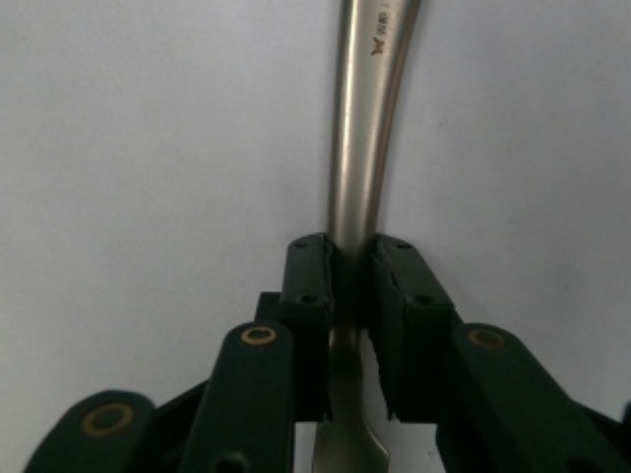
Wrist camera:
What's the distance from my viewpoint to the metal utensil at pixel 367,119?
Roughly 8 centimeters.
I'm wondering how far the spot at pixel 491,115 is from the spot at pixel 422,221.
Roughly 3 centimeters.
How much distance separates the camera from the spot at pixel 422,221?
Roughly 10 centimeters.
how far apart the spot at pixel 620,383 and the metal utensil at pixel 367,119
Roughly 10 centimeters.
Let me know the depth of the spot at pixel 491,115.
Roughly 10 centimeters.
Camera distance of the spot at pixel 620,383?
Roughly 11 centimeters.
